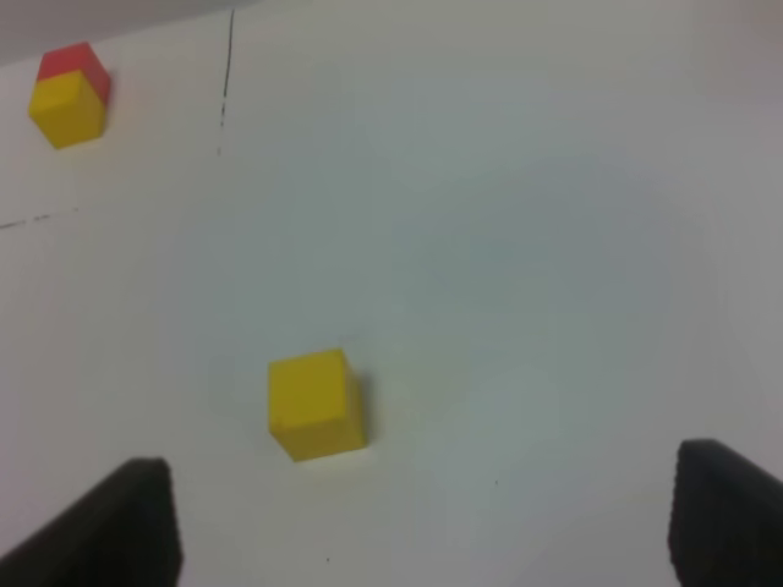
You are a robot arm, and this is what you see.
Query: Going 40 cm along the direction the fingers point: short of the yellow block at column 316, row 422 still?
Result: no
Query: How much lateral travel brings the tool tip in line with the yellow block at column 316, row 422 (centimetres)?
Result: 3.5 cm left
